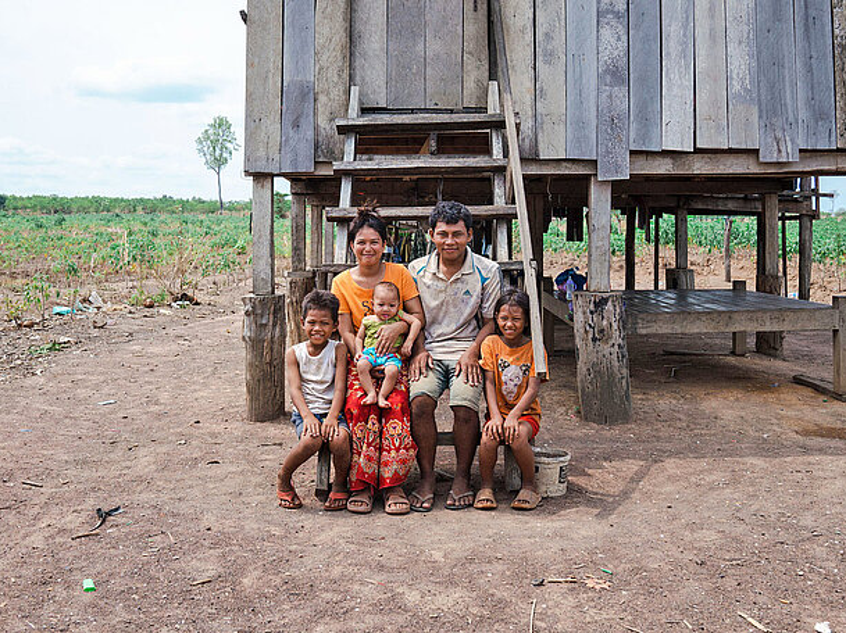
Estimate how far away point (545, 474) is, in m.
4.31
